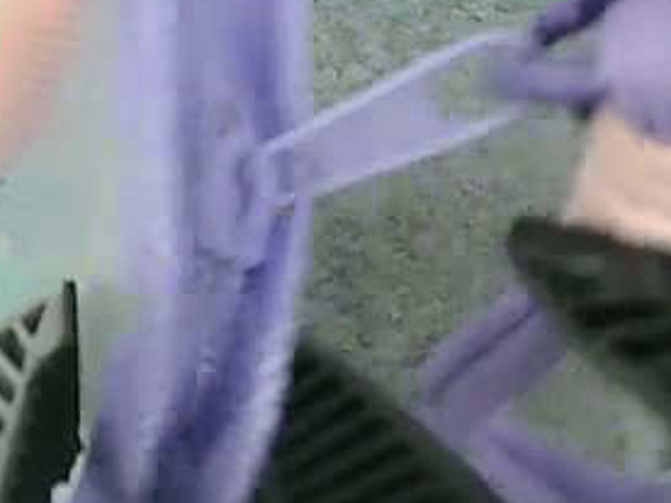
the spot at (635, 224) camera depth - 12 cm
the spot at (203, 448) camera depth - 11 cm
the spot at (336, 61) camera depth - 34 cm
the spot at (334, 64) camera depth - 34 cm
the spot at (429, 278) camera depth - 32 cm
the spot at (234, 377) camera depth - 11 cm
